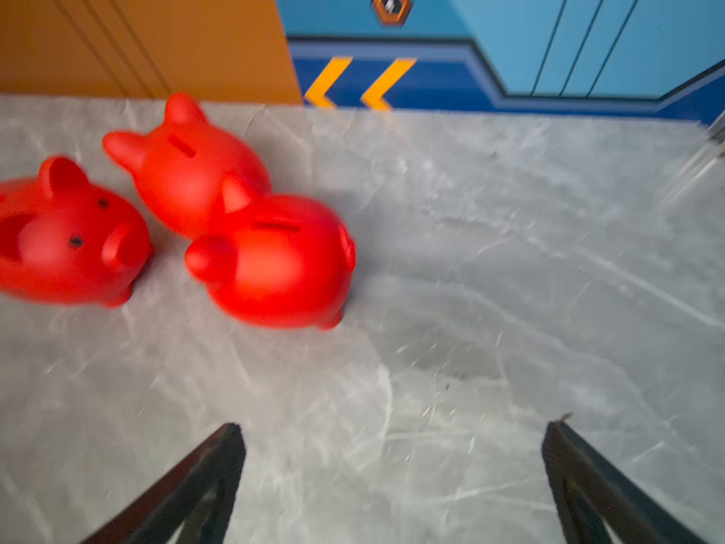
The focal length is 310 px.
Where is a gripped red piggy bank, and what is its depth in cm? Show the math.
Position in the image: (60, 246)
Opposite edges: (55, 303), (64, 157)
Size in pixels = √((64 − 55)² + (303 − 157)²) = 146 px
True size ≈ 10.8 cm
Depth = focal length × true size ÷ size in pixels = 310 × 10.8 ÷ 146 = 22.9 cm
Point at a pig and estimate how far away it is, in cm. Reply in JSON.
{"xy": [272, 261], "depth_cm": 20.1}
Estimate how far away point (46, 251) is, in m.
0.224
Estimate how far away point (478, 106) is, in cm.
43.0
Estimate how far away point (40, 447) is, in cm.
23.9
